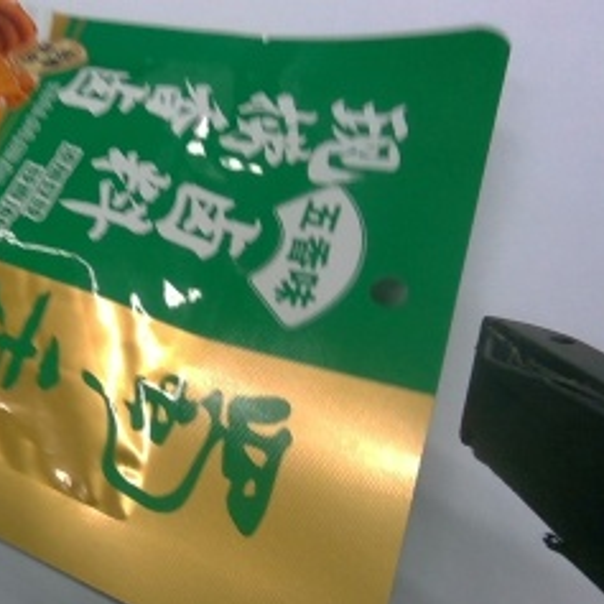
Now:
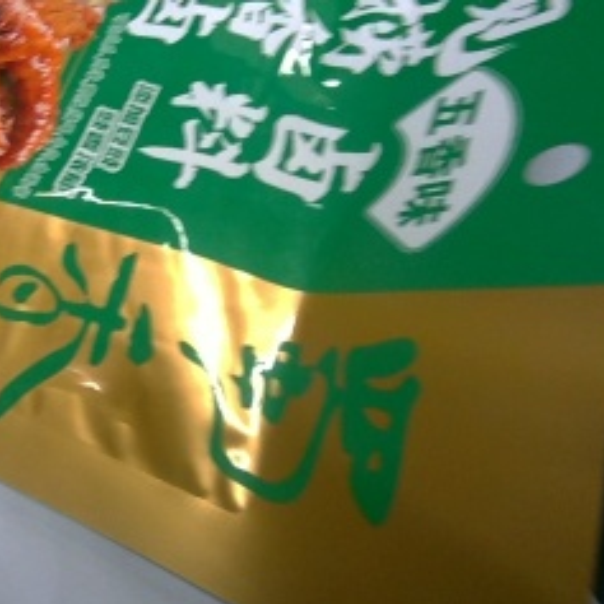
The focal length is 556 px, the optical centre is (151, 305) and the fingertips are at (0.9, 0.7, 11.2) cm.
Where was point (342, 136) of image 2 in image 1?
[231, 207]
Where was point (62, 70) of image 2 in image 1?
out of view
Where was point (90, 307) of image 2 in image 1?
[6, 337]
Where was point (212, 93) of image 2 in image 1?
[126, 159]
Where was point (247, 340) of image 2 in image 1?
[140, 371]
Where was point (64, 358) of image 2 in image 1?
out of view
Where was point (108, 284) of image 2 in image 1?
[23, 317]
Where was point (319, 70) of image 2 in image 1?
[216, 148]
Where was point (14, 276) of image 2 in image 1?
out of view
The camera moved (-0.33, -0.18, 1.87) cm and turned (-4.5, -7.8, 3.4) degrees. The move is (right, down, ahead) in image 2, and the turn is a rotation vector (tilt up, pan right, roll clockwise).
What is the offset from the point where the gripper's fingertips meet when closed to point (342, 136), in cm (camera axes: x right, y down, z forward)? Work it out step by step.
Same point in image 1: (231, 207)
Lens distortion: small
Corrected for the turn = (231, 207) rotated by (4.5, 7.8, -3.4) degrees = (305, 150)
Disparity in x = 305 - 342 = -37 px
Pixels from centre = 305 - 151 = 154 px
Depth = (focal length · move right - pixels from centre · move ahead) / disparity = (556 · (-0.33) - 154 · 1.87) / (-37) = (-183.48 - 287.98) / (-37) = -471.46 / (-37) = 12.7 cm
Right of the camera = (x - centre x) · depth / focal length = (342 - 151) · 12.7 / 556 = 4.4 cm
Down from the camera = (y - centre y) · depth / focal length = (136 - 305) · 12.7 / 556 = -3.9 cm
Offset = (right, down, depth) - fingertips = (4.4, -3.9, 12.7) - (0.9, 0.7, 11.2) = (3.5, -4.6, 1.5) cm
Between the fingers? no
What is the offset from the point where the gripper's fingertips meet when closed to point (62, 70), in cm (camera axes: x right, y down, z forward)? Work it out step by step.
Same point in image 1: out of view, so can't triangulate
Estimated depth ≈ 14.9 cm
Right of the camera = (x - centre x) · depth / focal length = (62 - 151) · 14.9 / 556 = -2.4 cm
Down from the camera = (y - centre y) · depth / focal length = (70 - 305) · 14.9 / 556 = -6.3 cm
Offset = (right, down, depth) - fingertips = (-2.4, -6.3, 14.9) - (0.9, 0.7, 11.2) = (-3.3, -7.0, 3.7) cm
Between the fingers? no
